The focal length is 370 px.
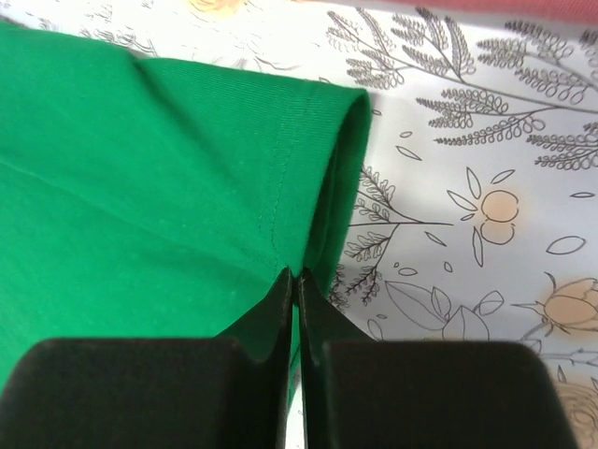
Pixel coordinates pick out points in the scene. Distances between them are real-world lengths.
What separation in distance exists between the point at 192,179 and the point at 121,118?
46 millimetres

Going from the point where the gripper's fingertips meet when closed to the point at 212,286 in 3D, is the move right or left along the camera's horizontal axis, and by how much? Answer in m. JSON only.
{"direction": "left", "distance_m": 0.040}

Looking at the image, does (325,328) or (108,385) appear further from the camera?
(325,328)

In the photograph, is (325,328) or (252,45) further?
(252,45)

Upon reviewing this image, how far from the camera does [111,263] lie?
205 mm

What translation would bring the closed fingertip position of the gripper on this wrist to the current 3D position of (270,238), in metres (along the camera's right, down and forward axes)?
(-0.010, -0.015, -0.005)

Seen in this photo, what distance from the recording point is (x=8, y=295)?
27.3 centimetres

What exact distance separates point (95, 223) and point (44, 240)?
5.8 centimetres

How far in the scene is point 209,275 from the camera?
6.80 inches

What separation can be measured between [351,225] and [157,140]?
0.305ft

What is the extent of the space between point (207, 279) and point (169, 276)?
25 mm

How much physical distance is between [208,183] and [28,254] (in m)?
0.174

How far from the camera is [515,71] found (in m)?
0.104

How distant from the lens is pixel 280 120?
132 mm

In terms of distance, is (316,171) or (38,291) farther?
(38,291)

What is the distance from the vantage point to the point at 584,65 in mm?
97

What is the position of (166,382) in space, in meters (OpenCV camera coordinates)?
(-0.011, 0.013, 0.031)

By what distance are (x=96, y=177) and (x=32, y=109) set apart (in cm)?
5.1

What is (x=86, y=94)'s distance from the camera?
0.556 ft

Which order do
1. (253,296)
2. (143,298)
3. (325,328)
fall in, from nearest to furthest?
1. (325,328)
2. (253,296)
3. (143,298)

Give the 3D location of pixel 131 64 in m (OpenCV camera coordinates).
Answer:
(-0.072, -0.070, 0.156)

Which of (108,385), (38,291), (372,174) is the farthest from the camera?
(38,291)

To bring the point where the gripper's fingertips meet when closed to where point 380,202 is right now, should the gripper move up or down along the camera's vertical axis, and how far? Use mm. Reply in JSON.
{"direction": "up", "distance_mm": 28}

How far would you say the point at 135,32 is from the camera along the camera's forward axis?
163mm

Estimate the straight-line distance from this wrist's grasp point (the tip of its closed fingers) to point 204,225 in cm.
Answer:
4.8

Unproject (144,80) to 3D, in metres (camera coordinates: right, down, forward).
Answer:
(-0.066, -0.063, 0.155)

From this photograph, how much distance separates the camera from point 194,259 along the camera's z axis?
17.5 centimetres
